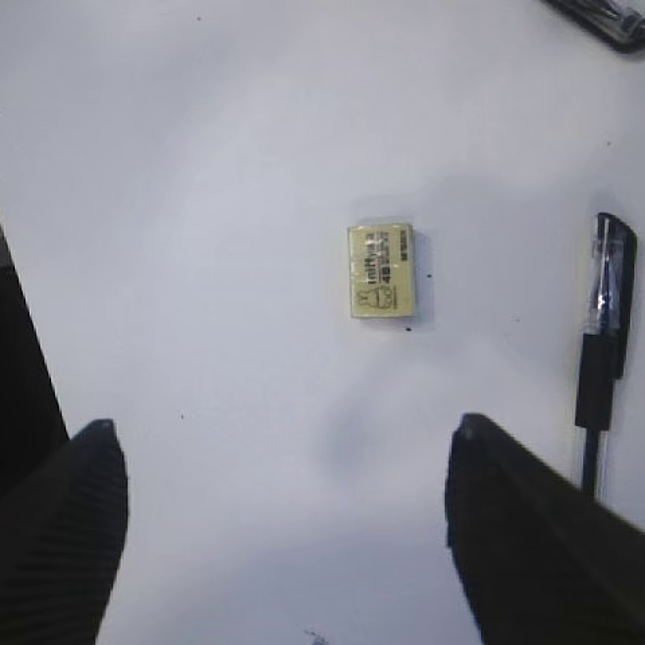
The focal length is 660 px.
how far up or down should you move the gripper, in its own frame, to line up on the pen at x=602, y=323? down 0.021 m
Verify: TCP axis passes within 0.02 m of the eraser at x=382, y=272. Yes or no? no
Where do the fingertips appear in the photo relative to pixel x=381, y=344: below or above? below
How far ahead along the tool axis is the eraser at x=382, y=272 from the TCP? around 0.107 m
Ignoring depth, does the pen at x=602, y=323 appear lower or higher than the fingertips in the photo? higher
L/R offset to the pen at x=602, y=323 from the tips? right 0.103 m
